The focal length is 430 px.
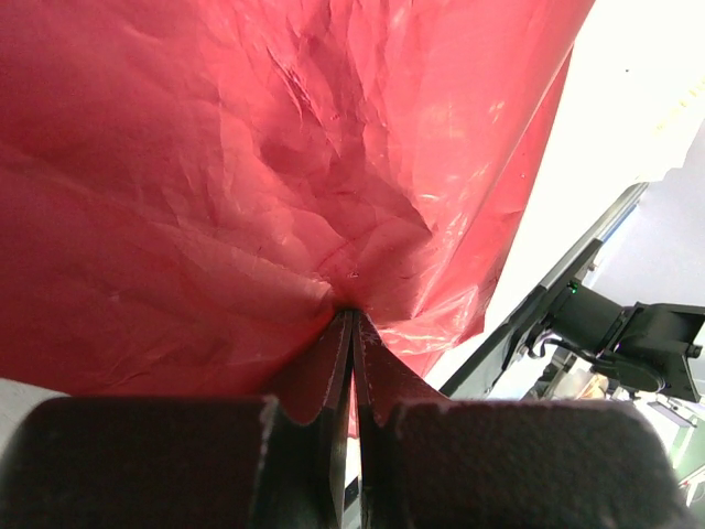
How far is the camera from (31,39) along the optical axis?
0.066m

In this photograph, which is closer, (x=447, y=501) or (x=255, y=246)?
(x=447, y=501)

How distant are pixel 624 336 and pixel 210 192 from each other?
45.8 cm

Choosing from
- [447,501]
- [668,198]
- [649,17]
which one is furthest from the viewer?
[668,198]

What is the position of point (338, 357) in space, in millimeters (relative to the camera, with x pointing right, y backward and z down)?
(-3, -100, 20)

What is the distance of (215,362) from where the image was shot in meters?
0.123

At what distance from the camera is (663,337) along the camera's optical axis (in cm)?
40.3

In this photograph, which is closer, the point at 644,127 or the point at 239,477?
the point at 239,477

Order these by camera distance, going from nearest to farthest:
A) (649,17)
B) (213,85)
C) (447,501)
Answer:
(447,501) → (213,85) → (649,17)

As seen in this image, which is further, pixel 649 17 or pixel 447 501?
pixel 649 17

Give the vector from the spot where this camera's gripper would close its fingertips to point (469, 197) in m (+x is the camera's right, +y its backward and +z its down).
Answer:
(0.043, -0.004, -0.043)

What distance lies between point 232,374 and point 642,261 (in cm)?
80.3

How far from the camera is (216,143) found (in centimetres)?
8.9

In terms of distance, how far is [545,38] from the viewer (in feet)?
0.442

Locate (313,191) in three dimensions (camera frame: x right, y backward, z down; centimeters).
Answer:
(-1.0, -11.3, -2.1)

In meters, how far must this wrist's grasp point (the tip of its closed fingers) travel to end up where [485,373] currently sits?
0.294

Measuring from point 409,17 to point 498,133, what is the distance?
0.188ft

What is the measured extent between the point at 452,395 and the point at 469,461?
0.342m

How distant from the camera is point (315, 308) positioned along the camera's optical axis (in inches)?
5.27

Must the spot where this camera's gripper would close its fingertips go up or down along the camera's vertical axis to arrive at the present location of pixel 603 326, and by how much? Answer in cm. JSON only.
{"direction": "down", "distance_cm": 4.1}

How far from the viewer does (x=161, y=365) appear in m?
0.114

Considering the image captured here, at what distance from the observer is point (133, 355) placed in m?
0.108

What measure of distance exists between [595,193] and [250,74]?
1.241 ft

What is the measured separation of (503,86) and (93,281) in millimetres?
128

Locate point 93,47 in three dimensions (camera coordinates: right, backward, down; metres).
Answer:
(-0.043, -0.071, -0.037)

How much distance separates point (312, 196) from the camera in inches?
4.46

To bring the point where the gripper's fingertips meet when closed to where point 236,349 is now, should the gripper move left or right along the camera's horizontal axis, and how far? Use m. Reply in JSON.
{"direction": "left", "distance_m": 0.032}
